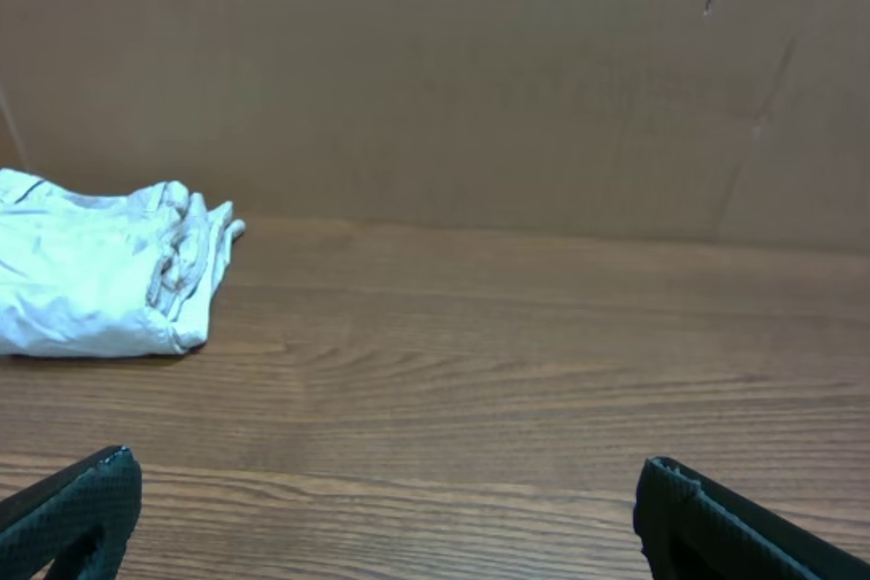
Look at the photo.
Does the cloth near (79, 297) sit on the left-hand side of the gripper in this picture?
yes
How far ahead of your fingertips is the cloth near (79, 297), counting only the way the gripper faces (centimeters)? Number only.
24.0
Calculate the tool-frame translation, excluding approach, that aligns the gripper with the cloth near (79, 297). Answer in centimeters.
left by 20.9 and down by 8.4
